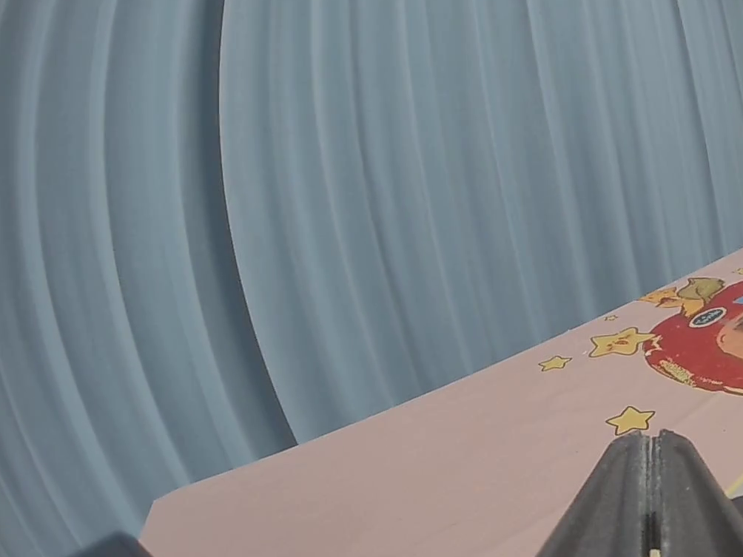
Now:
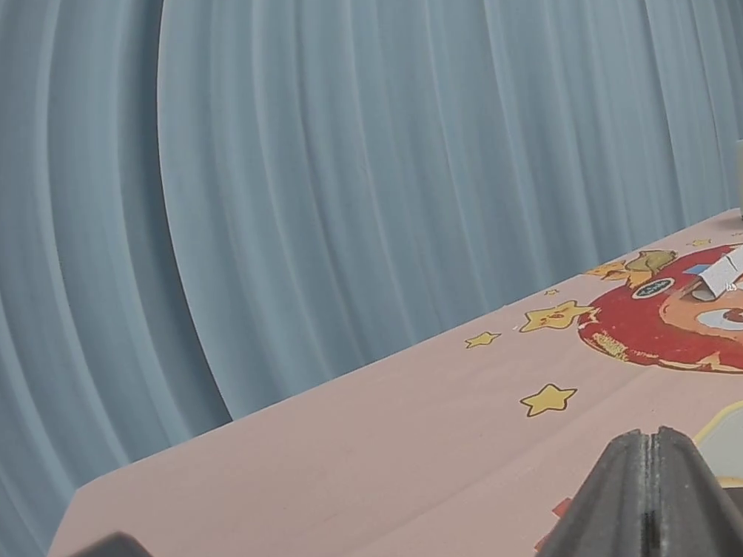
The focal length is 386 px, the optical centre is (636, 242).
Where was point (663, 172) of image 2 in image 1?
[700, 193]
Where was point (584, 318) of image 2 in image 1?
[648, 345]
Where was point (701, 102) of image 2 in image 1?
[737, 123]
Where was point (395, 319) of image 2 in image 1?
[448, 335]
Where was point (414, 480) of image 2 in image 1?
[523, 491]
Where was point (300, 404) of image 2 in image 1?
[388, 422]
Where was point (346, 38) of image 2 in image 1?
[402, 66]
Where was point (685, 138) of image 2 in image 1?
[722, 159]
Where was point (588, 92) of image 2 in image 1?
[630, 117]
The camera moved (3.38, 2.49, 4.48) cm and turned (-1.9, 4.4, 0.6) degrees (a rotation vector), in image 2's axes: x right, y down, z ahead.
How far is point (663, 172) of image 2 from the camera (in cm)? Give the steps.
Match in image 1: (700, 193)
Lens distortion: small
With the camera's turn undone = (700, 193) rotated by (1.9, -4.4, -0.6) degrees = (670, 180)
Disparity in y = 180 − 172 = 8 px, too small to triangulate
Estimated depth ≈ 157.0 cm
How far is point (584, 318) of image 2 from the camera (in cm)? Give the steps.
Match in image 1: (648, 345)
Lens distortion: small
With the camera's turn undone = (648, 345) rotated by (1.9, -4.4, -0.6) degrees = (619, 331)
Disparity in x = 619 − 584 = 35 px
Pixels from centre = 619 − 636 = -17 px
Depth = (focal length × move right − pixels from centre × move ahead) ÷ disparity = (386 × 3.38 − (-17) × 4.48) ÷ 35 = (1304.68 − (-76.16)) ÷ 35 = 1380.84 ÷ 35 = 39.5 cm
